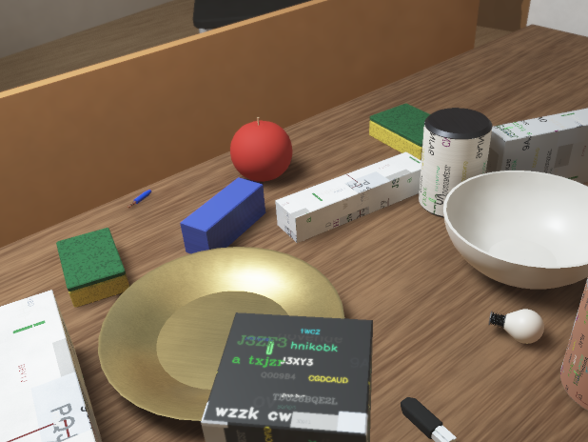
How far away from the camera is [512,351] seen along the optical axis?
547 millimetres

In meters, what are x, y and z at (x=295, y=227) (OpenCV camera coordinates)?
(0.002, 0.007, 0.688)

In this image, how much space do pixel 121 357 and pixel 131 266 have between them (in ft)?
0.51

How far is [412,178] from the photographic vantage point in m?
0.75

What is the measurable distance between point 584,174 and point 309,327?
590mm

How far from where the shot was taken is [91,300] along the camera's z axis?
0.63 metres

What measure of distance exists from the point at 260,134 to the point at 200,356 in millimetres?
318

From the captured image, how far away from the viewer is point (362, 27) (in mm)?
1176

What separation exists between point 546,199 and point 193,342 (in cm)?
41.4

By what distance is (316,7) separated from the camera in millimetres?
1083

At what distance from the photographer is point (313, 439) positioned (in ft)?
0.84

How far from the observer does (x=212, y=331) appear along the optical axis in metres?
0.59

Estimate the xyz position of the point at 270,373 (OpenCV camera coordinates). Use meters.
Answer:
(-0.011, 0.070, 0.280)

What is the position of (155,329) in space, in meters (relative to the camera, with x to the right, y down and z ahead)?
(-0.133, 0.104, 0.590)

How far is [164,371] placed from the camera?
0.55m

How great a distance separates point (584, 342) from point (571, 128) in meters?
0.34

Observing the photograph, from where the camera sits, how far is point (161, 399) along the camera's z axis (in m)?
0.51
